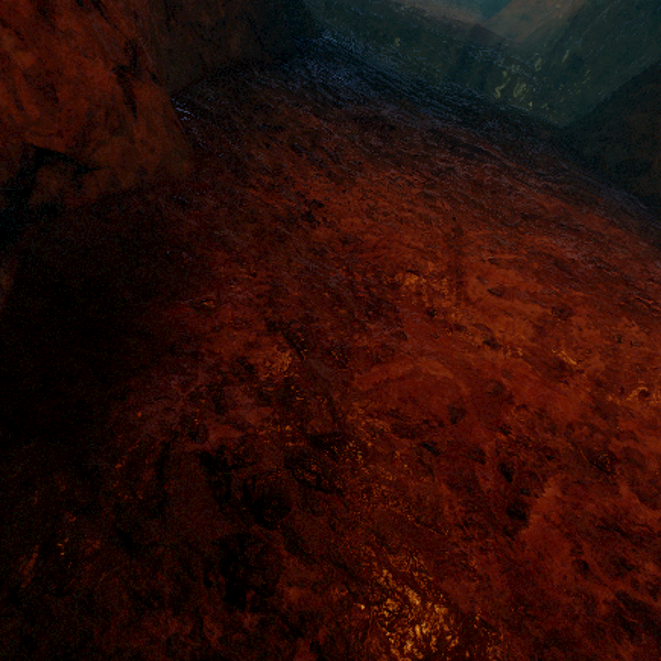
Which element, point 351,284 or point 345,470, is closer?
point 345,470

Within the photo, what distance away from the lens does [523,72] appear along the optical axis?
737 centimetres

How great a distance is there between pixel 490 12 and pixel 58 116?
15.4 m

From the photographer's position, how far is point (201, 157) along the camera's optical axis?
278 centimetres

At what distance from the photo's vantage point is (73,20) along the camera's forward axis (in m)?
2.21

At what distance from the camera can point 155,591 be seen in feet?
3.69

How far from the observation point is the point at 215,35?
3.79 metres

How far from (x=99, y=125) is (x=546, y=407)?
7.51 feet

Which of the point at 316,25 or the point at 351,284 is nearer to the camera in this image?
the point at 351,284

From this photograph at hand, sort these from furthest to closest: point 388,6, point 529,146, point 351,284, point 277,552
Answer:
point 388,6, point 529,146, point 351,284, point 277,552

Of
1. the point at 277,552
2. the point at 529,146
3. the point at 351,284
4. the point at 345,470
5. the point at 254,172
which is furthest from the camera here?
the point at 529,146

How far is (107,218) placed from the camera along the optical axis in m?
2.18

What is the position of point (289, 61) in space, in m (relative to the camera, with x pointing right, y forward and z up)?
(-0.38, 4.76, 2.44)

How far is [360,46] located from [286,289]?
17.8ft

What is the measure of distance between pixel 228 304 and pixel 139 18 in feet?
6.12

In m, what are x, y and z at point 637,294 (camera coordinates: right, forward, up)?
(1.85, 2.97, 0.20)

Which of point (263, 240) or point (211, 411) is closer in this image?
point (211, 411)

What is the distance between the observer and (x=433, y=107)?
527 centimetres

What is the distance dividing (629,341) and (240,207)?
2.14 meters

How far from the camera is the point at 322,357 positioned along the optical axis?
1953mm

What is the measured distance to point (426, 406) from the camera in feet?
6.23

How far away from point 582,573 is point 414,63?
6.78 metres

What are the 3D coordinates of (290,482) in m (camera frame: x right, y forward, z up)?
(-0.12, 1.47, -0.48)
